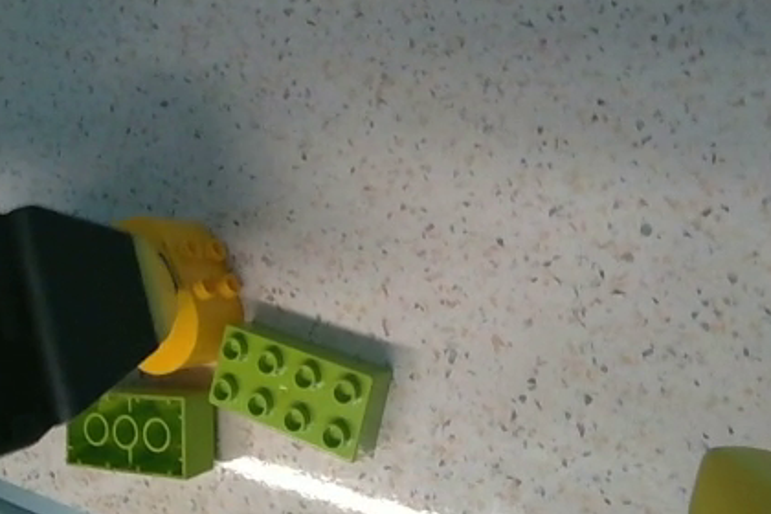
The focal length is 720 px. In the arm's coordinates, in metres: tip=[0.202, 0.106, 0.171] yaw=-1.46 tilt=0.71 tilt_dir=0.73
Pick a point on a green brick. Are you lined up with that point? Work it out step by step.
Green brick: pixel (324, 397)
Spot straight below the gripper: (553, 364)
Offset right in the picture ≈ -0.076 m
Offset up in the picture ≈ -0.013 m
Picture right, in the arm's axes = (cos(yaw), sin(yaw)) = (cos(-1.46), sin(-1.46)) = (0.111, -0.994)
Picture up, in the arm's axes = (-sin(yaw), cos(yaw)) = (0.994, 0.111)
Move = offset right · picture right + offset up · picture up = -0.076 · (0.111, -0.994) + (-0.013) · (0.994, 0.111) = (-0.021, 0.074) m
Target = tip + move = (0.202, 0.106) + (-0.021, 0.074) = (0.181, 0.180) m
Distance to move = √((-0.021)² + 0.074²) = 0.077 m
Lined up (within 0.02 m)? 0.077 ≥ 0.02, so no
